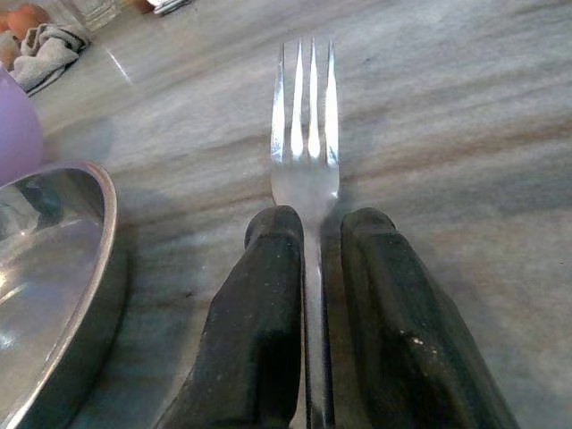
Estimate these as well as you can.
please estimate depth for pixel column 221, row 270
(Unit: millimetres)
116
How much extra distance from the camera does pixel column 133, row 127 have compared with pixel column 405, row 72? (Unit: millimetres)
80
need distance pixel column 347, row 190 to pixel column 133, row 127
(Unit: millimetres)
162
